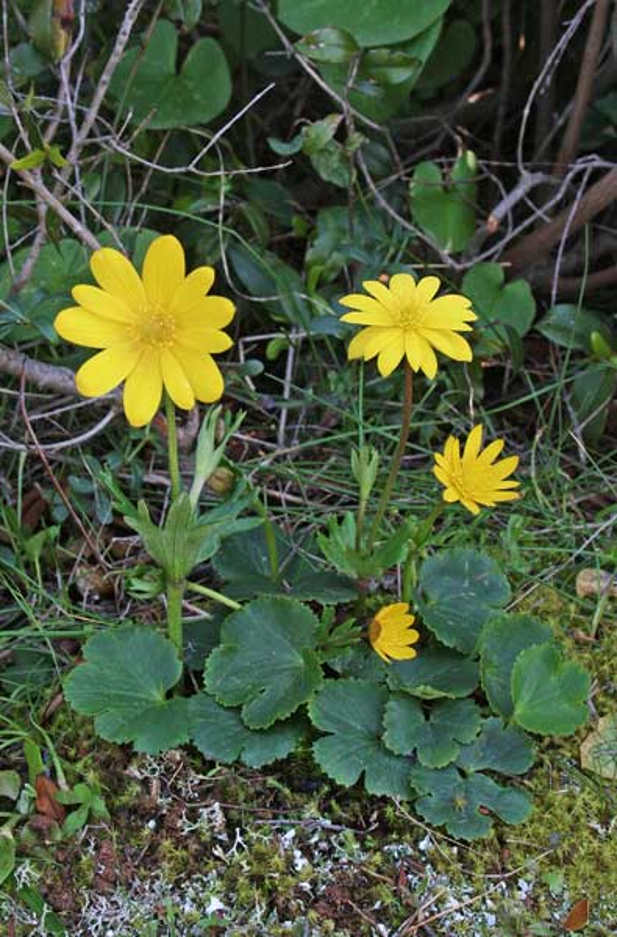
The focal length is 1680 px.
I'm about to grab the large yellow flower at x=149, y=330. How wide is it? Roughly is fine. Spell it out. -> two inches
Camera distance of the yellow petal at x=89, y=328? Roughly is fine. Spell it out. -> twenty inches
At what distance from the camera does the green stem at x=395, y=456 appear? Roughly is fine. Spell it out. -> twenty-one inches
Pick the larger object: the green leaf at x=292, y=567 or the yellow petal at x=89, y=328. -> the green leaf
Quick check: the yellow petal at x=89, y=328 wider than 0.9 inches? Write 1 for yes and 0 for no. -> 0
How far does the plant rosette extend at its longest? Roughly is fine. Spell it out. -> seven inches
